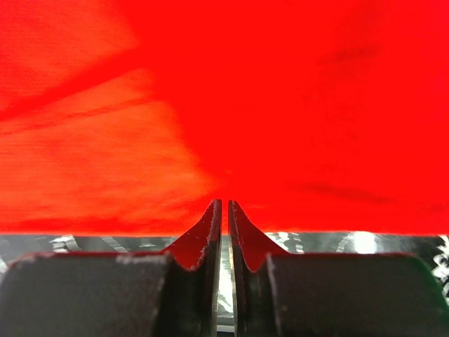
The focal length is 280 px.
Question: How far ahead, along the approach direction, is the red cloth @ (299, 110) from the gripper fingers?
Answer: 3.1 cm

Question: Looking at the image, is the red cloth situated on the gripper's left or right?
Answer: right

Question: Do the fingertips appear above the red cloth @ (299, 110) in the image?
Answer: no

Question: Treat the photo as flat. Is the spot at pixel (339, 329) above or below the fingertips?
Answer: below

